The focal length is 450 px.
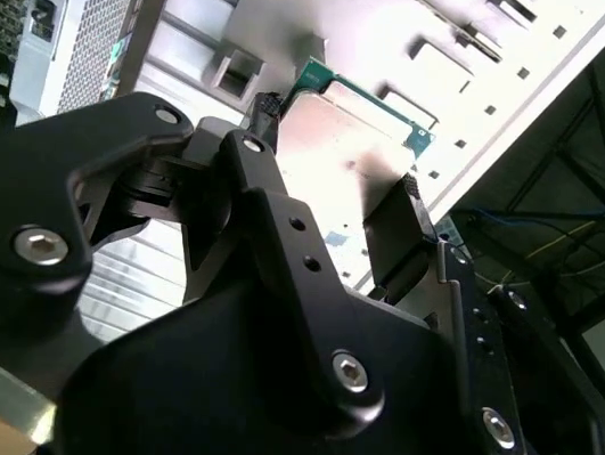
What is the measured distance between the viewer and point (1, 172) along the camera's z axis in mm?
70

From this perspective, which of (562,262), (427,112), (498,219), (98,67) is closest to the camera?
(98,67)

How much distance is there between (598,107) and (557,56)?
0.888m

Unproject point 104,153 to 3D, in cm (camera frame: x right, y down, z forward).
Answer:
(-3.8, -1.4, 8.6)

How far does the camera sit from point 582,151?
4.308 feet

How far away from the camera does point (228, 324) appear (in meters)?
0.074

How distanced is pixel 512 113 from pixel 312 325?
42.0 centimetres

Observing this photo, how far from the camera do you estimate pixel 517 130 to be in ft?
1.419

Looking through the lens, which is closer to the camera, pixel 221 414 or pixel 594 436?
pixel 221 414

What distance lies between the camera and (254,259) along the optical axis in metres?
0.088

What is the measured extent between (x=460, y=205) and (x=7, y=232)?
4.829 ft

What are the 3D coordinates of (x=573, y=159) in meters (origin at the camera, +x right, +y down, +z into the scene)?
(0.780, -0.196, 1.301)

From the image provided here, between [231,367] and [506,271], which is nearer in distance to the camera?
[231,367]

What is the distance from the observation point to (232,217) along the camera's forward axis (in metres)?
0.099

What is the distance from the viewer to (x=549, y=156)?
51.96 inches

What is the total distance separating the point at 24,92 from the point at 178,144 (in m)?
0.189

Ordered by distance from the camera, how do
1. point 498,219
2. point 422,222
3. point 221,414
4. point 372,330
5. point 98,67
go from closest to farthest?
point 221,414 < point 372,330 < point 422,222 < point 98,67 < point 498,219

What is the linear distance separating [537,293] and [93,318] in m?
1.439

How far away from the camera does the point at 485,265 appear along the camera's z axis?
1572 mm

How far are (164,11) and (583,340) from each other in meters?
1.423

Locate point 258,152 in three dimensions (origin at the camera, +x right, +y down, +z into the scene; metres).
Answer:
(-0.011, -0.018, 0.112)

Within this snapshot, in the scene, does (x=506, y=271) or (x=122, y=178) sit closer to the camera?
(x=122, y=178)

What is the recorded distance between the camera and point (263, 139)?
0.125m
